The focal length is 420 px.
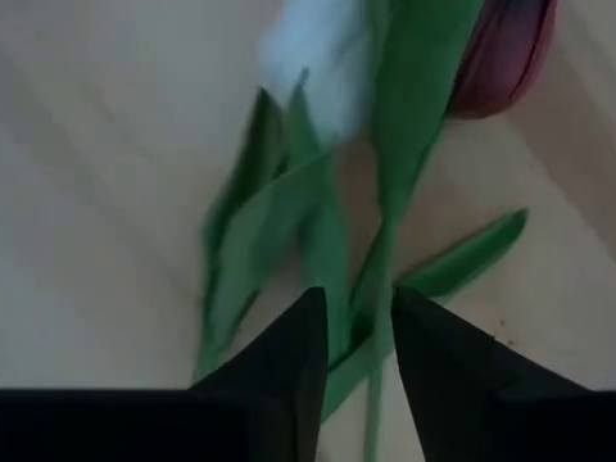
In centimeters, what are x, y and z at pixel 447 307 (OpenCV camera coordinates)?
(4.5, 2.5, 13.3)

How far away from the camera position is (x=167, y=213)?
132 millimetres

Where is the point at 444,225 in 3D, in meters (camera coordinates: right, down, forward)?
(0.042, -0.002, 0.127)

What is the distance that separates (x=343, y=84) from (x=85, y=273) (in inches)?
4.03

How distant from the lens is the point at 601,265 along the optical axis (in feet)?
0.415

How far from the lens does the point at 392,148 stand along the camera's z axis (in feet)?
0.361

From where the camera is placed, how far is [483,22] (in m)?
0.097

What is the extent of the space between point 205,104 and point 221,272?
2.01 inches

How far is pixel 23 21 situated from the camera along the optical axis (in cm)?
12.2

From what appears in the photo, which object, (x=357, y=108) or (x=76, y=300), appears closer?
(x=357, y=108)

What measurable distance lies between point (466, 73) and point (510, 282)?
67mm

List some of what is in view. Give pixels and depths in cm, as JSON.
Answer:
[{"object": "dark red bud", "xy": [503, 51], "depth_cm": 9.9}, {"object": "green stem", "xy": [383, 277], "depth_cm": 12.9}, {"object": "white bud", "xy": [315, 58], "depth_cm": 10.1}]

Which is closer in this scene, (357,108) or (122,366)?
(357,108)

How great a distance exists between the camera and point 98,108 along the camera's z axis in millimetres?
126

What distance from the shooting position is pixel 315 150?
109 millimetres

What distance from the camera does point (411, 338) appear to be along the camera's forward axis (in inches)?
3.49

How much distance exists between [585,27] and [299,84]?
82 millimetres

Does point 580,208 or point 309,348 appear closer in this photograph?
point 309,348
